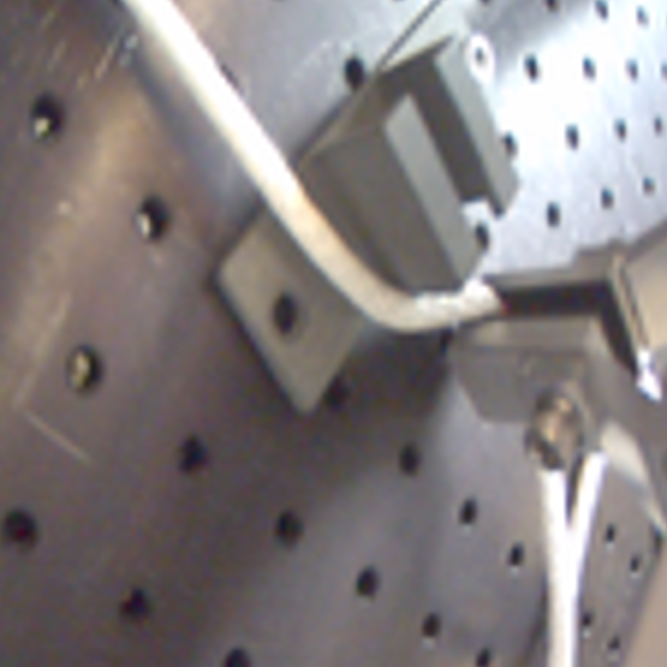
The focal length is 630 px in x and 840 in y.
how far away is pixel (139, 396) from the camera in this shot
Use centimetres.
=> Maybe 11 cm.
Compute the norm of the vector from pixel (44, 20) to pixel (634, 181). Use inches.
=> Straight line: 8 in.
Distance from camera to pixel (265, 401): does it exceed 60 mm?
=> yes
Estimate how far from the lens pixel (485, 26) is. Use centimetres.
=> I'd estimate 17 cm.
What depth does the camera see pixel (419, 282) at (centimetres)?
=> Its depth is about 12 cm.
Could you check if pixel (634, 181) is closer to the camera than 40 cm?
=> yes
